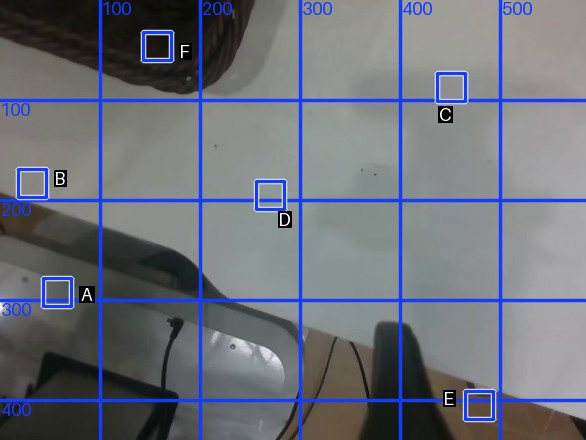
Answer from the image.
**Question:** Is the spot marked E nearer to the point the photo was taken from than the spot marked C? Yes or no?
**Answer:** No

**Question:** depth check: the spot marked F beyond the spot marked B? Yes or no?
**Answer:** No

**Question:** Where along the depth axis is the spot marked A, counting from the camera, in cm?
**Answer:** 76.6

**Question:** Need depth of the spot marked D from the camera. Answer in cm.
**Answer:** 40.4

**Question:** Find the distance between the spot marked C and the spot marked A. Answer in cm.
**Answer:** 60.5

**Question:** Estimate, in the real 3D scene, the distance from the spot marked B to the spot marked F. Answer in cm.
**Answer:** 17.0

